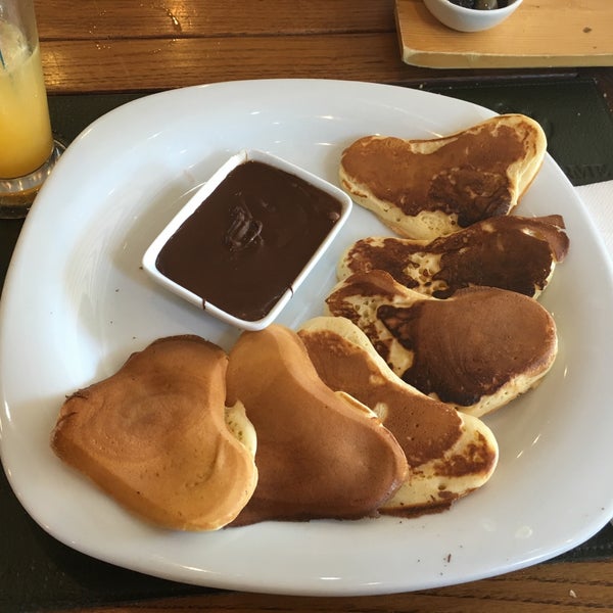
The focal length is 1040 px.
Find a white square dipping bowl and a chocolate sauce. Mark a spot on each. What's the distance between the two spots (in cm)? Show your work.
White square dipping bowl: pixel (201, 202), depth: about 48.4 cm
Chocolate sauce: pixel (249, 238), depth: about 47.3 cm
Difference in the image plane: about 2.9 cm
Depth difference = 48.4 - 47.3 = 1.1 cm
Total distance = sqrt(difference in the image plane^2 + depth difference^2) = sqrt(2.9^2 + 1.1^2) = 3.1 cm
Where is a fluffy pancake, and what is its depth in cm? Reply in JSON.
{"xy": [453, 338], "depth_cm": 45.4}
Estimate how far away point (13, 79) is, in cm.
46.8
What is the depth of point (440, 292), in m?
0.48
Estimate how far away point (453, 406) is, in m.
0.45
